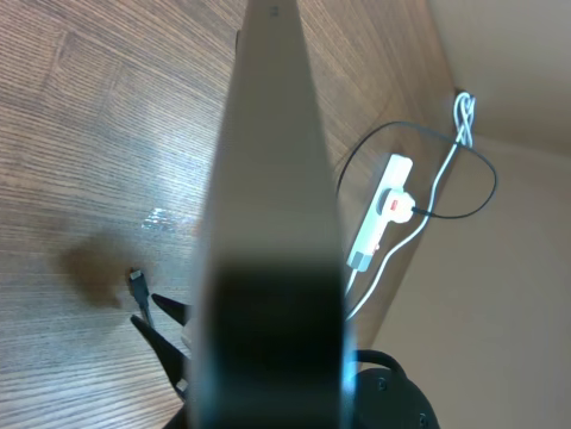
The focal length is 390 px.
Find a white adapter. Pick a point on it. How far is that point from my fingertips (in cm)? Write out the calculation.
Where the fingertips would meet: pixel (264, 352), depth ≈ 9.5 cm
White adapter: pixel (390, 209), depth ≈ 61.6 cm
Ahead = object depth − fingertip depth = 61.6 − 9.5 = 52.1 cm
Right of the fingertips ≈ 19.6 cm
Down from the fingertips ≈ -4.4 cm
Straight-line distance = √(ahead² + right² + down²) = √(52.1² + 19.6² + (-4.4)²) = 55.8 cm
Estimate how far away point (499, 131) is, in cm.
85.4
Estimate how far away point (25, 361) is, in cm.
26.7
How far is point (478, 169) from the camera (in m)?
0.924
